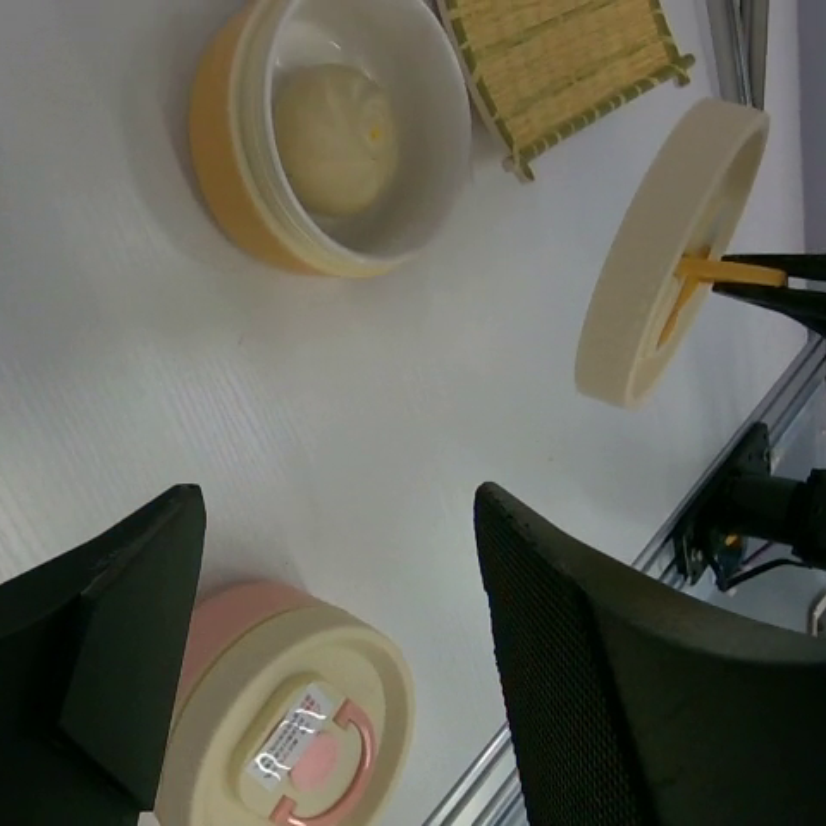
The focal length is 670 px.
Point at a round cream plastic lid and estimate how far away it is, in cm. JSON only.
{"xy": [685, 210], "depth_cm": 21.4}
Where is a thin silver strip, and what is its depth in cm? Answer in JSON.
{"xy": [486, 799], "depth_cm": 47.4}
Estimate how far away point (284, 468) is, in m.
0.324
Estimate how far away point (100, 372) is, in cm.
26.1
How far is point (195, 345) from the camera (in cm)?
28.5
